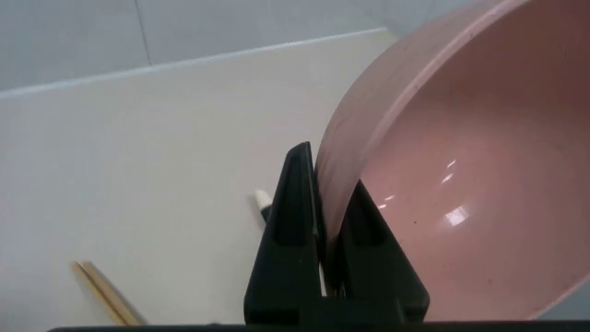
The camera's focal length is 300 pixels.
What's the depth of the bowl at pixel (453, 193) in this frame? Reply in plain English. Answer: It's about 6 in away.
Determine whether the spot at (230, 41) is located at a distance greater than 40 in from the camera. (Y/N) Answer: N
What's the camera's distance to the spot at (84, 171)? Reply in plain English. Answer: Around 14 in.
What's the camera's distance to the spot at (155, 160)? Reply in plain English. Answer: Somewhere near 15 in.
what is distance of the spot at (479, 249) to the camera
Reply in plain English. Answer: 6 in, roughly.
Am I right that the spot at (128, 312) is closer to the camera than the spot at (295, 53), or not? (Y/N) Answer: Y
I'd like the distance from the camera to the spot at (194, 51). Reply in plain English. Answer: Its depth is about 21 in.
